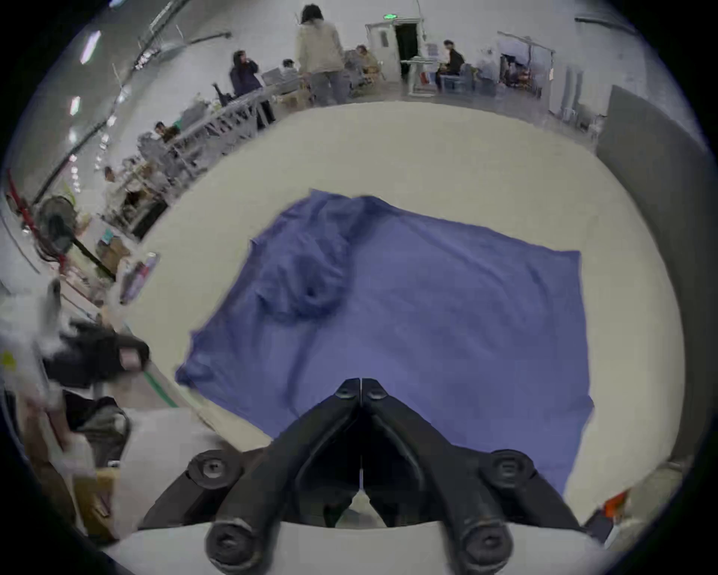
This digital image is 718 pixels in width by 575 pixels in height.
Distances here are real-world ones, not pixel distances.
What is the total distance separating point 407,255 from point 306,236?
163 millimetres

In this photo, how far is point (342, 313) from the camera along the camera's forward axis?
0.906 ft

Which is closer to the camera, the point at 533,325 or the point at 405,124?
the point at 533,325

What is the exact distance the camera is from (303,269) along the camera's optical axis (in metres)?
0.289

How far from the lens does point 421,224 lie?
1.113 feet

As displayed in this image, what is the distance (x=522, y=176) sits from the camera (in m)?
0.387

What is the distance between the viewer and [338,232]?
1.069ft

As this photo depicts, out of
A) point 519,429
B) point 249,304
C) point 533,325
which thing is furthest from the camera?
point 249,304

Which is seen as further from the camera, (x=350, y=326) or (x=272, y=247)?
(x=272, y=247)

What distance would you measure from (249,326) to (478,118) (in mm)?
1123

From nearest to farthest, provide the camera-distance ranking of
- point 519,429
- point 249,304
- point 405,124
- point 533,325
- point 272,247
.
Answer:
point 519,429 < point 533,325 < point 249,304 < point 272,247 < point 405,124

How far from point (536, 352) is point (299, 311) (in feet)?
1.044

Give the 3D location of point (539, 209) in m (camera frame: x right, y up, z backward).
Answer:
(0.382, 0.166, -0.323)

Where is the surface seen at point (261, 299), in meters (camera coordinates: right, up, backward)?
(-0.139, -0.016, -0.283)

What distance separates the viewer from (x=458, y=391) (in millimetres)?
205

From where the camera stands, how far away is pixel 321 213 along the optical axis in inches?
13.65

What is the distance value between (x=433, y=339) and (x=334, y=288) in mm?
146

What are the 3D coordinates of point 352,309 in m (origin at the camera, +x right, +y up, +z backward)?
(-0.008, -0.028, -0.277)

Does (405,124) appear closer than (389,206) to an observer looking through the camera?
No

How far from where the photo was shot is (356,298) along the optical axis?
0.285 metres

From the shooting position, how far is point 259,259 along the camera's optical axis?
344mm

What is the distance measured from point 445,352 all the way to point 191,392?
39.7 centimetres

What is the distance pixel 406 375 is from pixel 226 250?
1.372 feet
